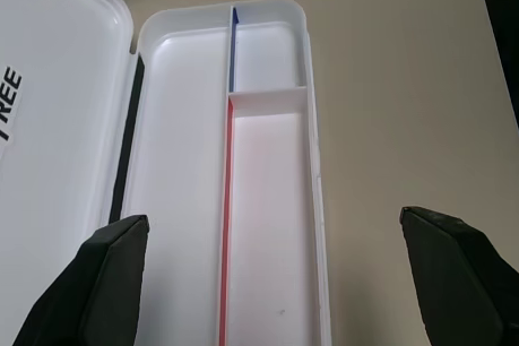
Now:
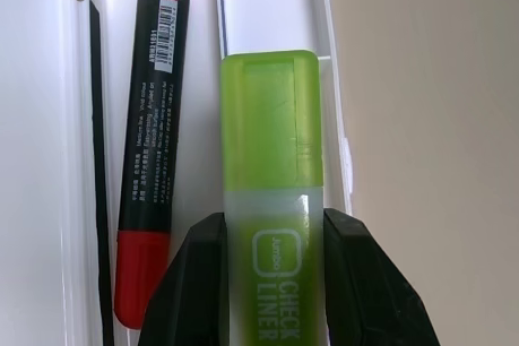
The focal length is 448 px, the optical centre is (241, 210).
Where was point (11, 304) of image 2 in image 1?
[35, 235]
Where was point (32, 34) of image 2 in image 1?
[95, 68]
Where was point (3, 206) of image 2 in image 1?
[48, 165]
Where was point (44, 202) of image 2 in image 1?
[78, 175]
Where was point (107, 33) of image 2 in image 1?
[148, 81]
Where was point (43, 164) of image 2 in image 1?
[83, 149]
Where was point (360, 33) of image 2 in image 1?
[337, 85]
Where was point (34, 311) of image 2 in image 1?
[51, 248]
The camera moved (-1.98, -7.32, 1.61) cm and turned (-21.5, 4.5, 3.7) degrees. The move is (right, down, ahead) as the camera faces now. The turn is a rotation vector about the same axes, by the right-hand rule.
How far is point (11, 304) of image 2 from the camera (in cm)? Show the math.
In image 1: (35, 235)
Lens distortion: small
Corrected for the turn = (35, 235) rotated by (21.5, -4.5, -3.7) degrees = (-24, 75)
Disparity in y = 75 - 304 = -229 px
Pixels from centre = 75 - 210 = -135 px
Depth = (focal length · move down - pixels from centre · move ahead) / disparity = (448 · (-7.32) - (-135) · 1.61) / (-229) = (-3279.36 - (-217.35)) / (-229) = -3062.01 / (-229) = 13.4 cm
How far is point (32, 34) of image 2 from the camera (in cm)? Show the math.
In image 1: (95, 68)
Lens distortion: small
Corrected for the turn = (95, 68) rotated by (21.5, -4.5, -3.7) degrees = (-2, -149)
Disparity in y = -149 - 34 = -183 px
Pixels from centre = -149 - 210 = -359 px
Depth = (focal length · move down - pixels from centre · move ahead) / disparity = (448 · (-7.32) - (-359) · 1.61) / (-183) = (-3279.36 - (-577.99)) / (-183) = -2701.37 / (-183) = 14.8 cm
